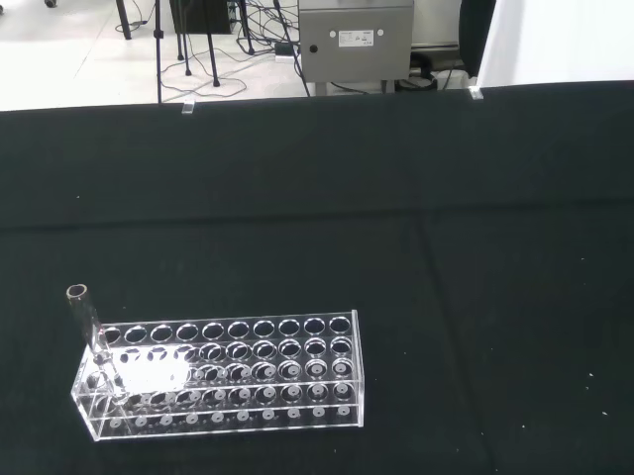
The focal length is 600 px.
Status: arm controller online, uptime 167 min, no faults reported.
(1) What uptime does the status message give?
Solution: The status message gives an uptime of 167 min.
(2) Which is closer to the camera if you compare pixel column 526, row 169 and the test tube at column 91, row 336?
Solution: the test tube at column 91, row 336
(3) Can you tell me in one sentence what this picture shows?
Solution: A clear rack holding a single glass tube sits on a black cloth, with a grey metal box, cables and dark legs on the pale floor behind it.
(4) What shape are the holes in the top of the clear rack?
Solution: Round
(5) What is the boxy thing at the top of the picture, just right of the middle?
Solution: A grey metal box with a white label
